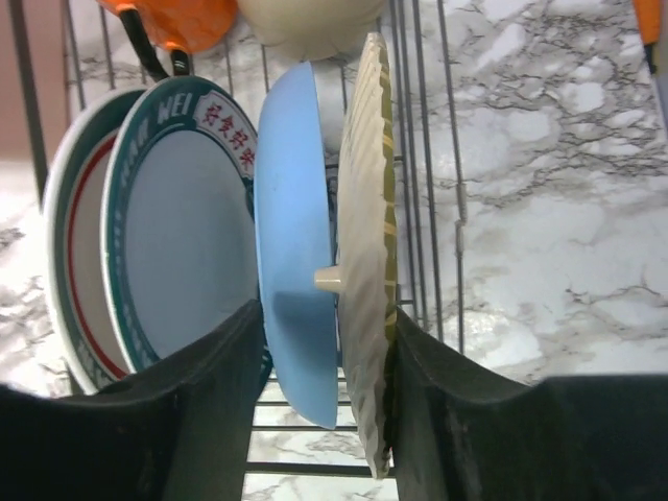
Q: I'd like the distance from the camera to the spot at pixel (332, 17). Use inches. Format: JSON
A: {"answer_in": 10.7}
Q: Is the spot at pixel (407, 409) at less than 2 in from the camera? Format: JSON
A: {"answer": false}
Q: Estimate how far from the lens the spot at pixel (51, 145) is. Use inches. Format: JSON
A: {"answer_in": 13.7}
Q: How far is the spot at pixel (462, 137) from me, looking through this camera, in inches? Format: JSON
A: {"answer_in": 12.5}
